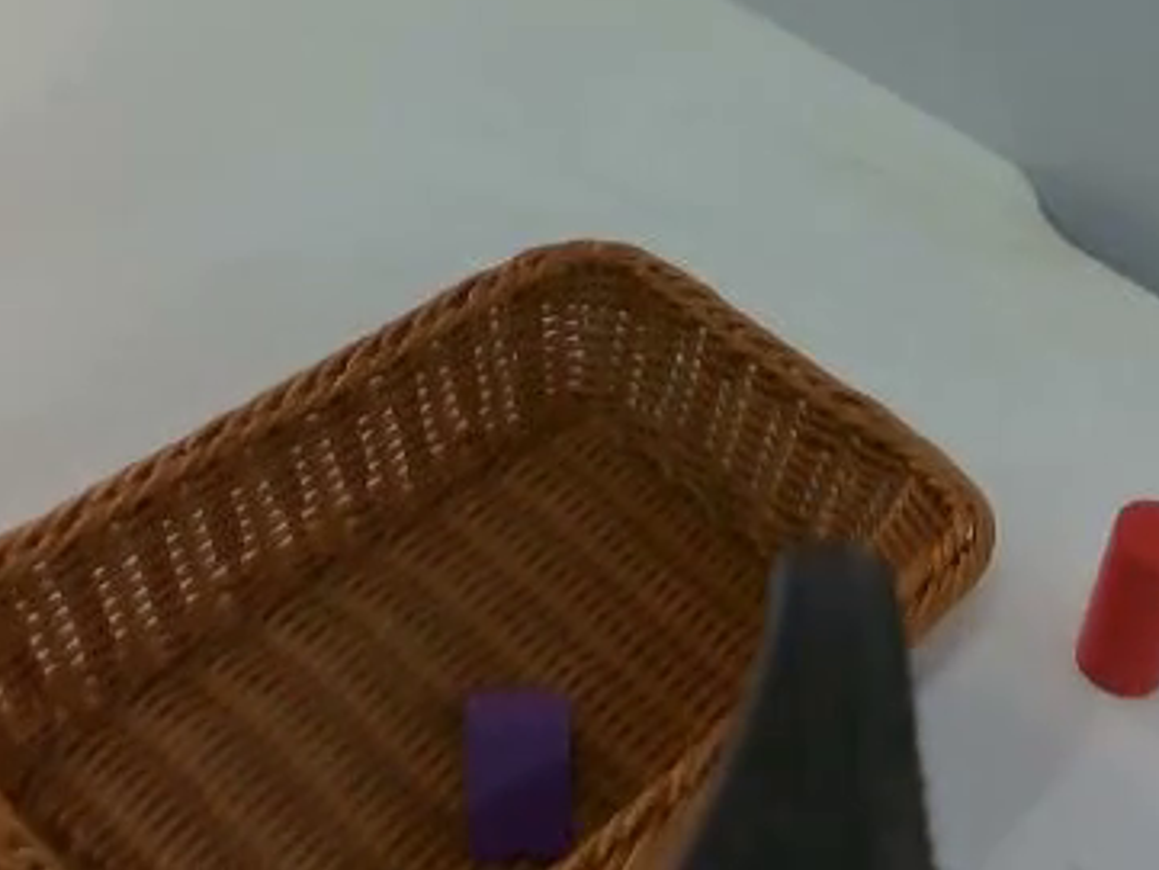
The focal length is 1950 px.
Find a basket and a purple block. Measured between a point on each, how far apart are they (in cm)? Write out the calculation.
Basket: pixel (216, 524), depth: about 60.8 cm
Purple block: pixel (518, 765), depth: about 55.3 cm
Offset in the image plane: about 11.3 cm
Depth offset = 60.8 - 55.3 = 5.5 cm
Straight-line distance = sqrt(offset in the image plane^2 + depth offset^2) = sqrt(11.3^2 + 5.5^2) = 12.6 cm
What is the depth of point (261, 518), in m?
0.62
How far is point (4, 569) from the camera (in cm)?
55.7
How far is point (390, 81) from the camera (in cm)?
89.3
